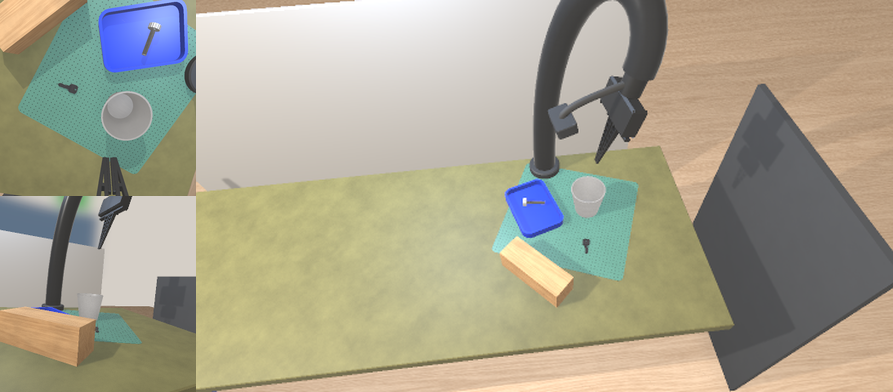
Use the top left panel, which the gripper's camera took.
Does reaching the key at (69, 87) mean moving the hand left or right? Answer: That's left.
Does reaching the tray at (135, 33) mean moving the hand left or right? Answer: That's right.
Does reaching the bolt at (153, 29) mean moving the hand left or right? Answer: That's right.
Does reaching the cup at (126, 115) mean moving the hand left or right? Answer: That's right.
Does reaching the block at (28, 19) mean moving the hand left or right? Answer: That's left.
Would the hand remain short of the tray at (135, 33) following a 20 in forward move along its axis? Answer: Nope
